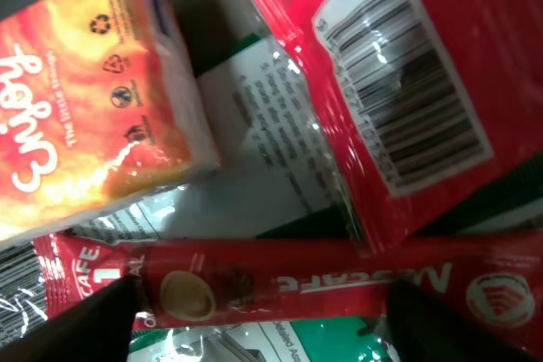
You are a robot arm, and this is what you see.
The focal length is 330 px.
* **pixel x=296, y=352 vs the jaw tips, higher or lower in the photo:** lower
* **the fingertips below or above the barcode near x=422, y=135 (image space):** below
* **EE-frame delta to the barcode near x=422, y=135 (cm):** right by 3.5, then up by 5.1, then back by 0.6
